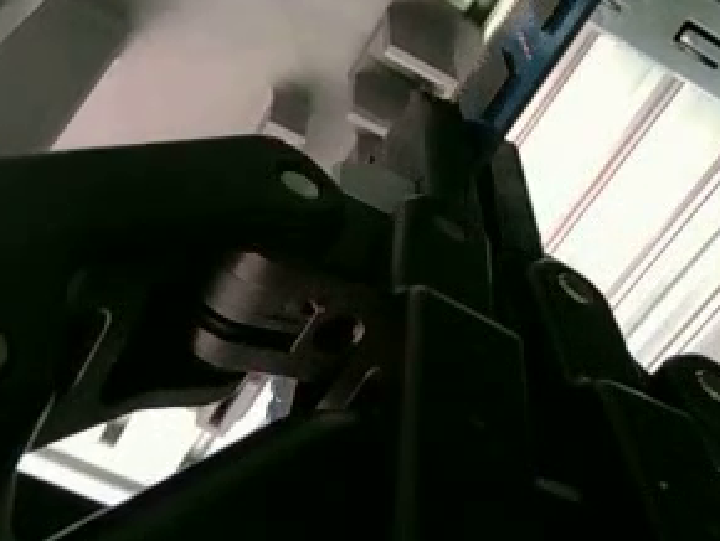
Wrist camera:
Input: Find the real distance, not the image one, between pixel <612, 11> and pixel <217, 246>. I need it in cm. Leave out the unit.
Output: 11.1
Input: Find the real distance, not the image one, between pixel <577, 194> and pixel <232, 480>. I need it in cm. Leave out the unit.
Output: 33.7
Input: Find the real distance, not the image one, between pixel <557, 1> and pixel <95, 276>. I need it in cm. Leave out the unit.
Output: 8.6
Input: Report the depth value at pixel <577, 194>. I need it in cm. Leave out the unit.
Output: 39.6
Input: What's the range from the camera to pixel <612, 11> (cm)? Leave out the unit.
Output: 18.2
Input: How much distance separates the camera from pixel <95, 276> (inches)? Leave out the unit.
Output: 3.6
